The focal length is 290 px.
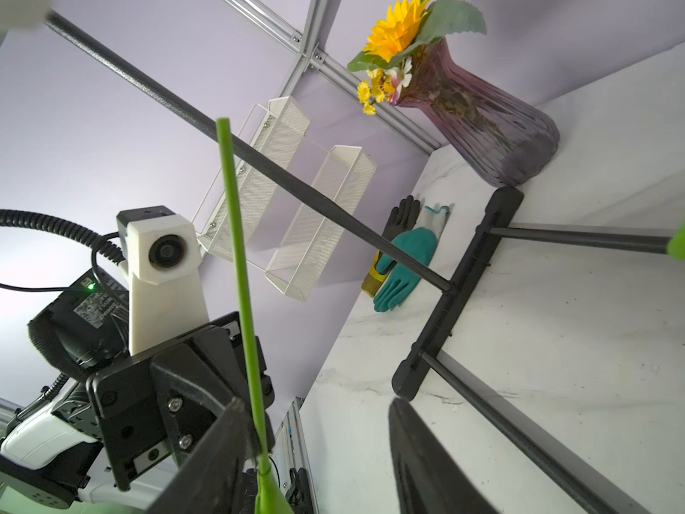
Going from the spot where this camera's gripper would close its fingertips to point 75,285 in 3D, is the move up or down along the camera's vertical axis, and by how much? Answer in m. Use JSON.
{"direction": "up", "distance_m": 0.029}

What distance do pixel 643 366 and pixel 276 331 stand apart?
637mm

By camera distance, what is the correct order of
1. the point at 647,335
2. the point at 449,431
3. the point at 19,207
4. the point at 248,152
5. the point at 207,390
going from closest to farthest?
the point at 207,390, the point at 647,335, the point at 248,152, the point at 449,431, the point at 19,207

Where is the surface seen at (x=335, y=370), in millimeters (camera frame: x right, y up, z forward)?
(-20, -239, 656)

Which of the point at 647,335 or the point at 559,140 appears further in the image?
the point at 559,140

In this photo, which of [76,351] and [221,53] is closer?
[76,351]

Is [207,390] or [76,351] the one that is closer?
[207,390]

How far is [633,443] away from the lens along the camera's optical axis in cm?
22.6

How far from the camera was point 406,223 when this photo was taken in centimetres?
67.3

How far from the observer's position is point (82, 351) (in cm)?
19.9

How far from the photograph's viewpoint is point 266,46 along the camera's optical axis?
0.65 meters

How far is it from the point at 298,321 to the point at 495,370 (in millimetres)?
497

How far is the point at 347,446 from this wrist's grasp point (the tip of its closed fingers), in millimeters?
466

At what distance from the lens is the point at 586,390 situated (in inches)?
10.28

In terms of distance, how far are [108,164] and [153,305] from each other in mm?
624

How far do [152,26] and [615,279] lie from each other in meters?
0.88

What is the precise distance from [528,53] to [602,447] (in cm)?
47.5

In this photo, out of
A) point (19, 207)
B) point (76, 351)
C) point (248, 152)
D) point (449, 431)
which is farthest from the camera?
point (19, 207)

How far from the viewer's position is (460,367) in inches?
14.83

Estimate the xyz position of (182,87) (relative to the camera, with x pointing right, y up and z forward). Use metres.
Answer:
(-0.364, 0.357, 0.610)

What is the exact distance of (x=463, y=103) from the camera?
388mm

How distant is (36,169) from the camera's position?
0.55 meters

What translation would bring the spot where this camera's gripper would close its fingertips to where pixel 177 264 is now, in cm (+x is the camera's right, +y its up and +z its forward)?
(-9.1, 4.5, 6.9)

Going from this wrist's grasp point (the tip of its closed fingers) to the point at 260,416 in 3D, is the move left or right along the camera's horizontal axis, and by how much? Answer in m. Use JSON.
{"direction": "left", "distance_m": 0.028}

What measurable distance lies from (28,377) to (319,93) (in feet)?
3.00

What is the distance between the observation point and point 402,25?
30.4 cm

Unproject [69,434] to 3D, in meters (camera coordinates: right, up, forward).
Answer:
(-0.308, -0.187, 0.299)
